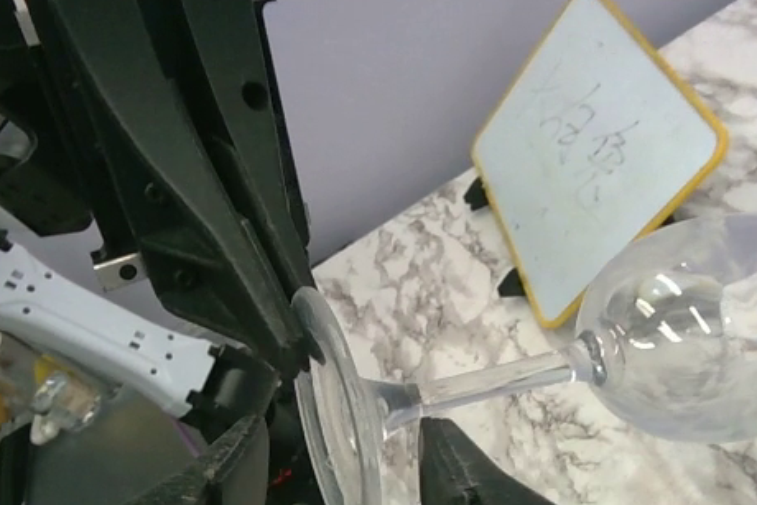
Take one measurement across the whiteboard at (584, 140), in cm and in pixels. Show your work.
Real span ~ 20.3 cm
Edge pixels: (502, 223), (663, 62)
Apparent span = sqrt((663 - 502)**2 + (223 - 62)**2) = 228 px
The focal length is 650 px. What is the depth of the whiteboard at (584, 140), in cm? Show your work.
Depth = focal length * real span / apparent span = 650 * 20.3 / 228 = 57.9 cm
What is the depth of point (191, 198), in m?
0.174
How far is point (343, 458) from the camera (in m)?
0.159
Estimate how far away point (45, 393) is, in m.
0.850
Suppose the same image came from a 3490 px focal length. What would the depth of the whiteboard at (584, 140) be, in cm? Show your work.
Depth = focal length * real span / apparent span = 3490 * 20.3 / 228 = 310.7 cm
